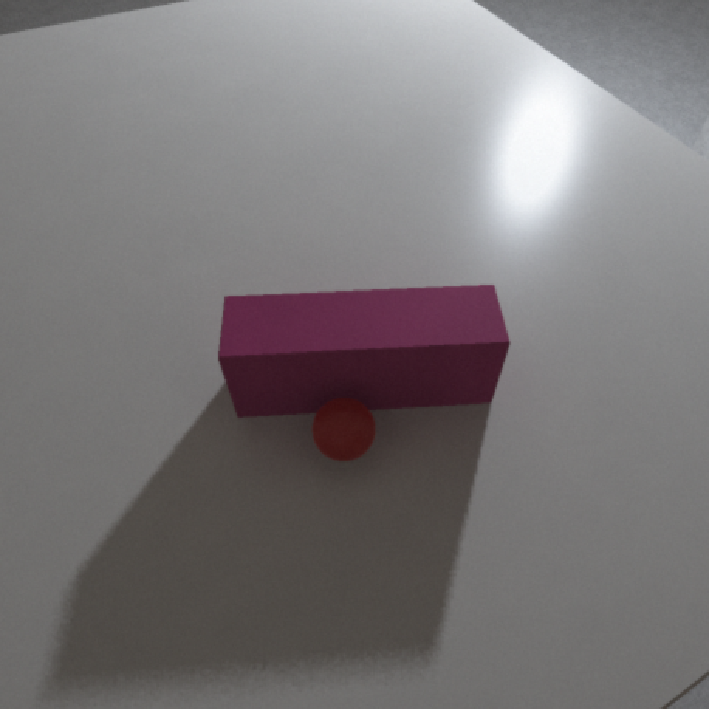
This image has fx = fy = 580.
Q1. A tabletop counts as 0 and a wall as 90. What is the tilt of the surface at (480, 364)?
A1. 90°.

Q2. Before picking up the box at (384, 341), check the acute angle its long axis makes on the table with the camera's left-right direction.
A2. 3°.

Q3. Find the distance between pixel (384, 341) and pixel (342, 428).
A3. 6.2 centimeters.

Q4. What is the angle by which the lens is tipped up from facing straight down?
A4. 37°.

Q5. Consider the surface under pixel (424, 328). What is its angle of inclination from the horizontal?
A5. 0°.

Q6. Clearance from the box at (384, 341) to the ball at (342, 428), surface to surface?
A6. 0.6 centimeters.

